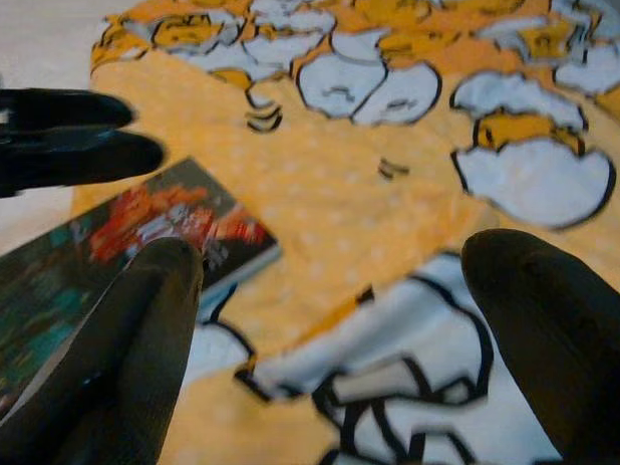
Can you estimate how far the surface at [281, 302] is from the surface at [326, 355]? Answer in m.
Best guess: 0.07 m.
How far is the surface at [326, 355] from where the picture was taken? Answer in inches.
I'd say 8 in.
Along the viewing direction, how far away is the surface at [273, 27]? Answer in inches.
I'd say 25 in.
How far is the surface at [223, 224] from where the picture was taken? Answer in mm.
Close to 307 mm.
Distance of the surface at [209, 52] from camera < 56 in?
Yes
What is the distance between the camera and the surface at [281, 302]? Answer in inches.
It's about 10 in away.
